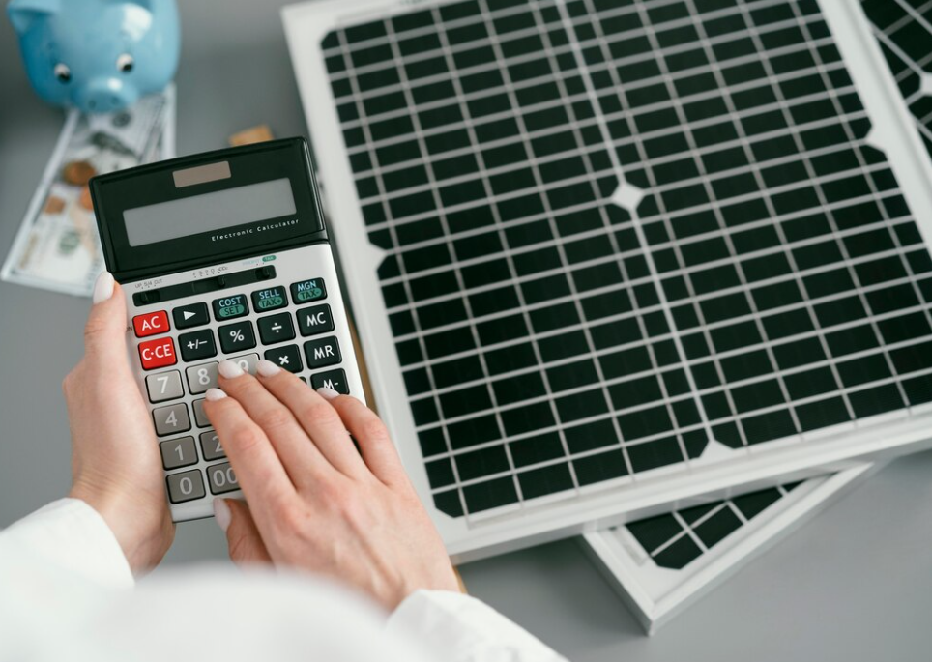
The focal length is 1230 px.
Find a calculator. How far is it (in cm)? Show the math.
Pixel: (220, 292)
Edge pixels: (209, 515), (229, 150)
Apparent span = √((229 - 209)² + (515 - 150)²) = 366 px
Real span ≈ 17.5 cm
Depth = focal length · real span / apparent span = 1230 · 17.5 / 366 = 58.8 cm
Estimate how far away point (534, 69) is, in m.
0.73
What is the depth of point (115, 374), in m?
0.56
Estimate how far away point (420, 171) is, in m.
0.71
